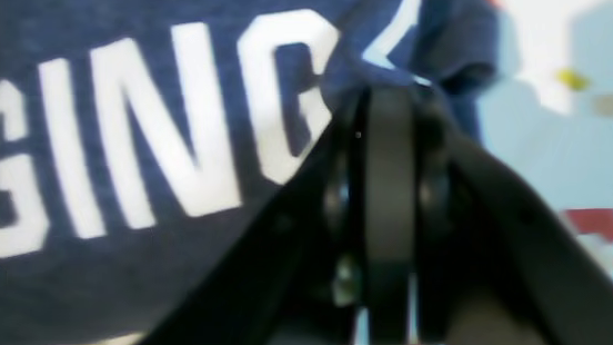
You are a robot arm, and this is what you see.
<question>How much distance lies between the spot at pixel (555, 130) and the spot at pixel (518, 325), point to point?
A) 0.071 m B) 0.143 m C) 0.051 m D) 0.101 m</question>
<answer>D</answer>
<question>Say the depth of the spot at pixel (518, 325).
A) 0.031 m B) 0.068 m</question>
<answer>B</answer>
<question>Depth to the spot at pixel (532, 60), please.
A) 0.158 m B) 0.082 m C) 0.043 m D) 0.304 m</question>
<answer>A</answer>
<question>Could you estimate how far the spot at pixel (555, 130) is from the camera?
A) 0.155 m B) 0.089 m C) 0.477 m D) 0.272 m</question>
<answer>A</answer>
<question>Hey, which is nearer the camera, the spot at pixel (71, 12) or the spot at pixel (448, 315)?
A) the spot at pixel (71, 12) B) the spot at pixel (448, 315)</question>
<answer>B</answer>
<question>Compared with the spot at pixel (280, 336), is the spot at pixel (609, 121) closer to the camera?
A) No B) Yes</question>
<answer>A</answer>
